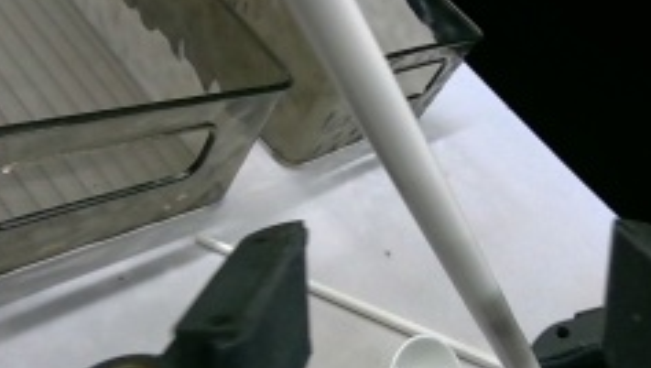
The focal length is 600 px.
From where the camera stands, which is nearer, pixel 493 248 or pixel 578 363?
pixel 578 363

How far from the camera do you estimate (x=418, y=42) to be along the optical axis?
42.2cm

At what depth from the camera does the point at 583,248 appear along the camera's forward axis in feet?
1.40

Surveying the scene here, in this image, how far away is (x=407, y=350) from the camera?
10.13 inches

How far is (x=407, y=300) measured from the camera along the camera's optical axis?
1.008 feet

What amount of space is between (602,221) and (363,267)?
0.870ft

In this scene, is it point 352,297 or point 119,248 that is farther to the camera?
point 352,297

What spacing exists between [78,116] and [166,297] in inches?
3.53

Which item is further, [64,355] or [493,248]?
[493,248]

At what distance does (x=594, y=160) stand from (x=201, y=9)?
94.9cm

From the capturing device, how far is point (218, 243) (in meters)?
0.28

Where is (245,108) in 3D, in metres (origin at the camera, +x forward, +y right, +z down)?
(0.239, -0.030, -0.029)

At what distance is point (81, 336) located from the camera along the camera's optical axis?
0.22 m

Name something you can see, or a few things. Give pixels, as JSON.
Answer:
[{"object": "chopstick", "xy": [380, 100]}]

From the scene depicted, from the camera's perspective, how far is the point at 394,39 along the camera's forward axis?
434 millimetres

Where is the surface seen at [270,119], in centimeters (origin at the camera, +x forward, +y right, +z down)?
(32.9, -2.8, -3.4)

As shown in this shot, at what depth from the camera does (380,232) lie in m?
0.33

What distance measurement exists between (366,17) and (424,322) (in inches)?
9.47
